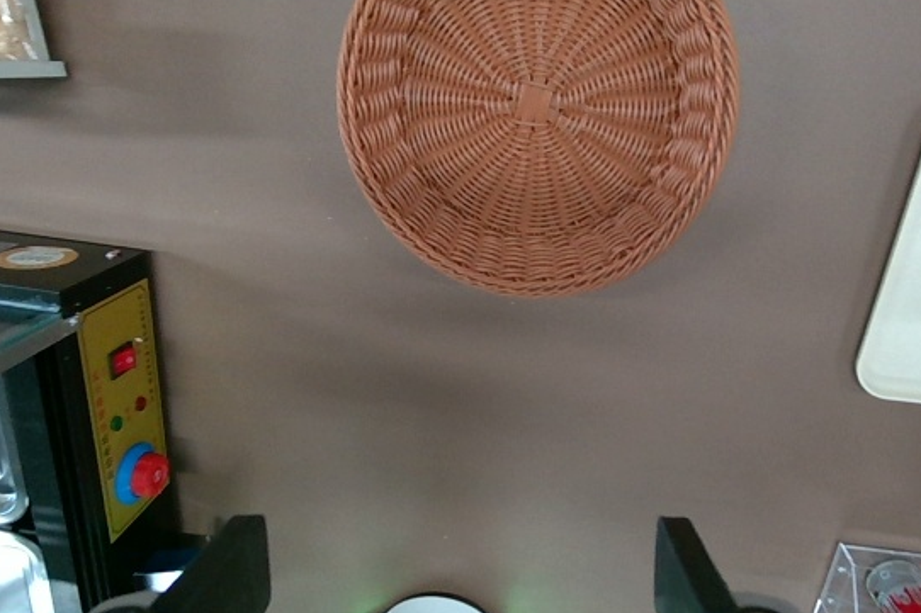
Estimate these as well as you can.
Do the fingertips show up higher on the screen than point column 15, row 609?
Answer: yes
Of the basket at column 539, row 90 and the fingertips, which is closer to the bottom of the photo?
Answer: the fingertips
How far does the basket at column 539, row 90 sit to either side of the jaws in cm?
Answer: right: 3.3
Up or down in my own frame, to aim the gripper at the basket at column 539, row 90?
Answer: up
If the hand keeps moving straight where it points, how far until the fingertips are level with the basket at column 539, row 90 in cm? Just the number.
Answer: 38.8
